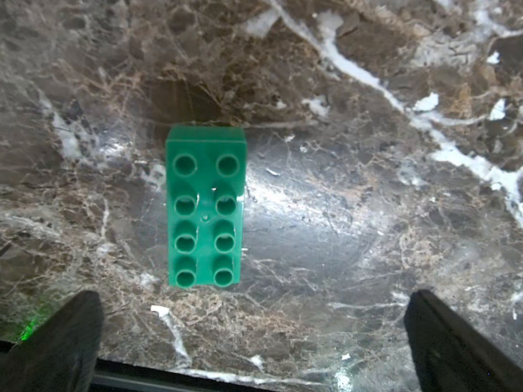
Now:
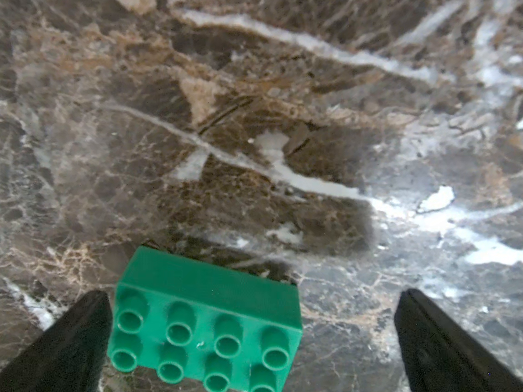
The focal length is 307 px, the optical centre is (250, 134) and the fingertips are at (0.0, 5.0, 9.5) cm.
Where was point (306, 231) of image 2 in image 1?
[333, 106]
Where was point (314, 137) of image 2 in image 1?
[361, 27]
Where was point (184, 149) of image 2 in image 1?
[260, 6]
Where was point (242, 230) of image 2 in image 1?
[284, 93]
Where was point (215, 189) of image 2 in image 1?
[274, 50]
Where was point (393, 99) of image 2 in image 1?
[421, 14]
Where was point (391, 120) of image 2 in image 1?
[415, 30]
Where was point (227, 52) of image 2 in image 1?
out of view
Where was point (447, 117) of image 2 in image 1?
[449, 40]
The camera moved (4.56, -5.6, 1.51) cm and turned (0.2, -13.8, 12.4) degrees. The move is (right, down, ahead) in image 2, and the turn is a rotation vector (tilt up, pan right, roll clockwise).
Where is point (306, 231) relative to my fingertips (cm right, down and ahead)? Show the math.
Match in image 1: (333, 106)
Lens distortion: small
Without the rotation = (333, 106) rotated by (-0.2, 13.8, -12.4) degrees = (410, 77)
Disparity in y = 77 - 231 = -154 px
Pixels from centre = 77 - 134 = -57 px
Depth = (focal length * move down - pixels from centre * move ahead) / disparity = (307 * (-5.6) - (-57) * 1.51) / (-154) = (-1719.2 - (-86.07)) / (-154) = -1633.13 / (-154) = 10.6 cm
Right of the camera ~ 1.9 cm
Down from the camera ~ 3.1 cm
From the fingertips = (right, down, depth) - fingertips = (1.9, 3.1, 10.6) - (0.0, 5.0, 9.5) = (1.9, -1.9, 1.1) cm
If I closed now, would that point be between the fingertips? no
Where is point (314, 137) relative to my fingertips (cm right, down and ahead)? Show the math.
Match in image 1: (361, 27)
Lens distortion: small
Without the rotation = (361, 27) rotated by (-0.2, 13.8, -12.4) degrees = (423, -17)
Disparity in y = -17 - 137 = -154 px
Pixels from centre = -17 - 134 = -151 px
Depth = (focal length * move down - pixels from centre * move ahead) / disparity = (307 * (-5.6) - (-151) * 1.51) / (-154) = (-1719.2 - (-228.01)) / (-154) = -1491.19 / (-154) = 9.7 cm
Right of the camera = (x - centre x) * depth / focal length = (314 - 250) * 9.7 / 307 = 2.0 cm
Down from the camera = (y - centre y) * depth / focal length = (137 - 134) * 9.7 / 307 = 0.1 cm
From the fingertips = (right, down, depth) - fingertips = (2.0, 0.1, 9.7) - (0.0, 5.0, 9.5) = (2.0, -4.9, 0.2) cm
If I closed now, would that point be between the fingertips? no
